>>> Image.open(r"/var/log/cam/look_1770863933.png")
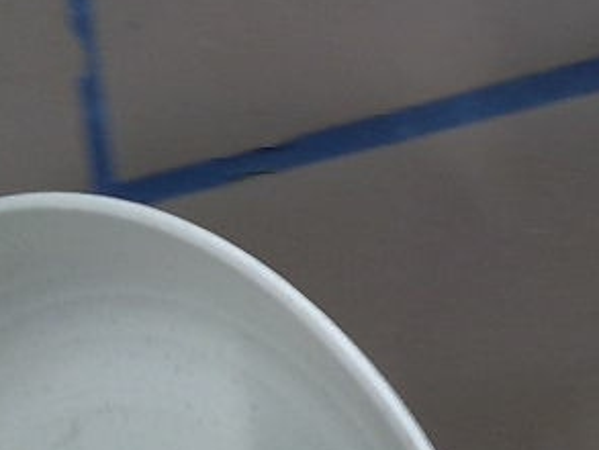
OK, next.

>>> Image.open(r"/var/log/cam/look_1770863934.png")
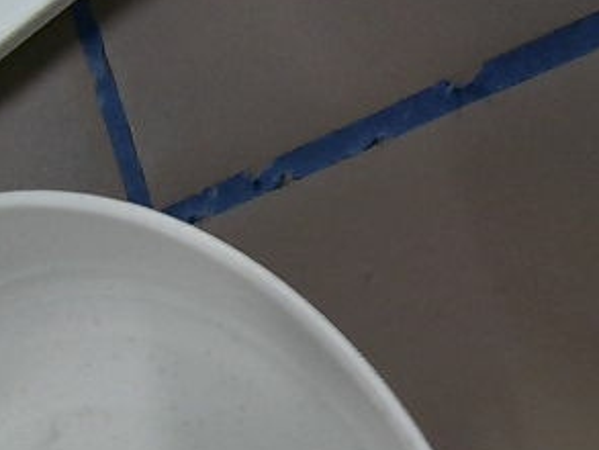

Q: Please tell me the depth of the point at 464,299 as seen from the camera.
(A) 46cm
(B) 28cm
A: (B)
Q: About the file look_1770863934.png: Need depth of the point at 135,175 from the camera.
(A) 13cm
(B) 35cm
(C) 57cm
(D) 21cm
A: (B)
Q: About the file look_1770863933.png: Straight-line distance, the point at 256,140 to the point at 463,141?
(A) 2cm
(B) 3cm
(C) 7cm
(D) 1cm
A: (C)
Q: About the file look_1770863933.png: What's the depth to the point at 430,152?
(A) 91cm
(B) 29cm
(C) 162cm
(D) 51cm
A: (B)
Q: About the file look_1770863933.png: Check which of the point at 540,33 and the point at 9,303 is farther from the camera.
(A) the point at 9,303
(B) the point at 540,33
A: (B)
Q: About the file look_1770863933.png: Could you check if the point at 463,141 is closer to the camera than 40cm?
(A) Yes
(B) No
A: (A)
